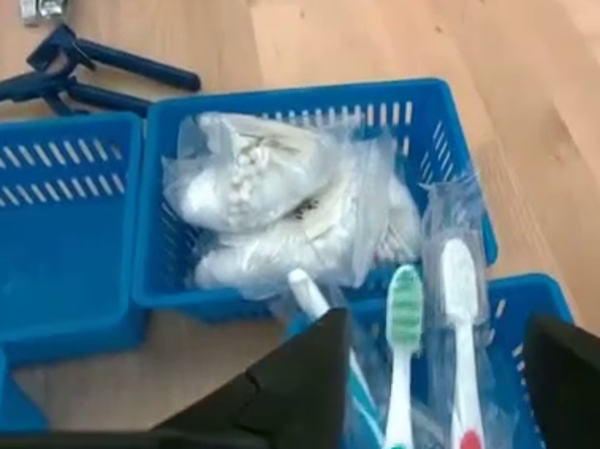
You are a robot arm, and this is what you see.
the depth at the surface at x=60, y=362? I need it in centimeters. 26
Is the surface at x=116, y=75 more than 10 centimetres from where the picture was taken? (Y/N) Y
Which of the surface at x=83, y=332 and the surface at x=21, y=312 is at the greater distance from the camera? surface at x=21, y=312
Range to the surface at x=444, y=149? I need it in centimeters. 25
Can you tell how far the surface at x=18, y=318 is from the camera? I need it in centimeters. 27
